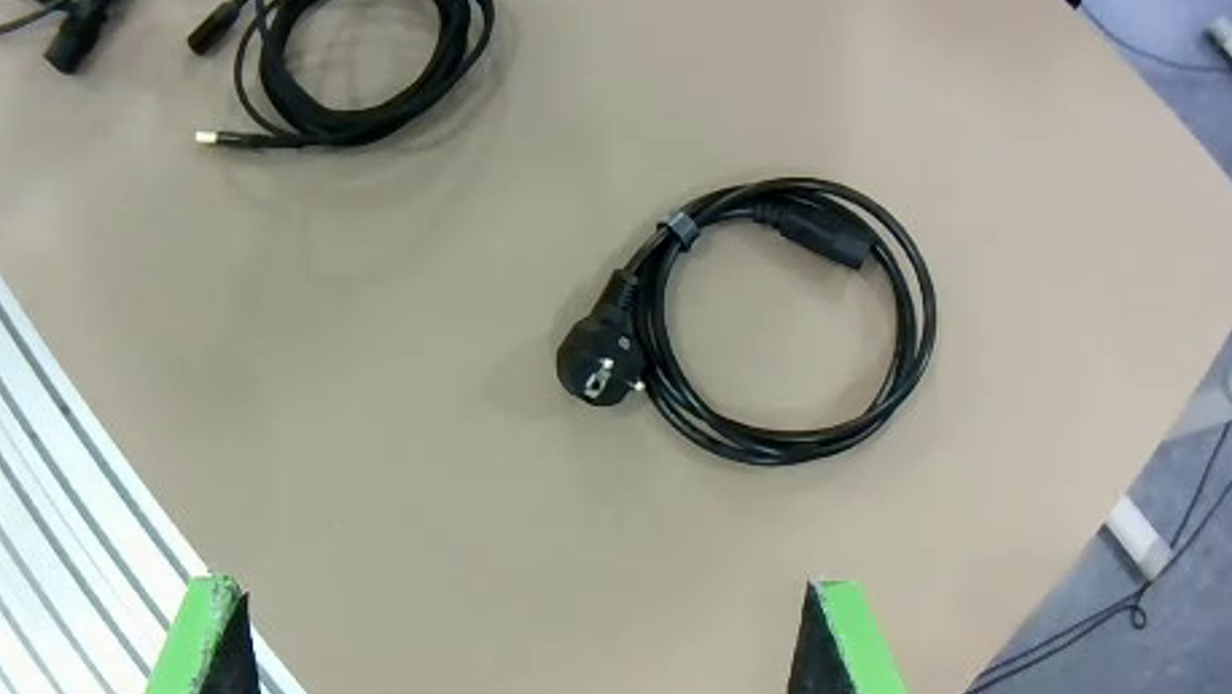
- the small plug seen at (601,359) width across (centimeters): 3.3
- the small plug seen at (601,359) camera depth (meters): 0.435
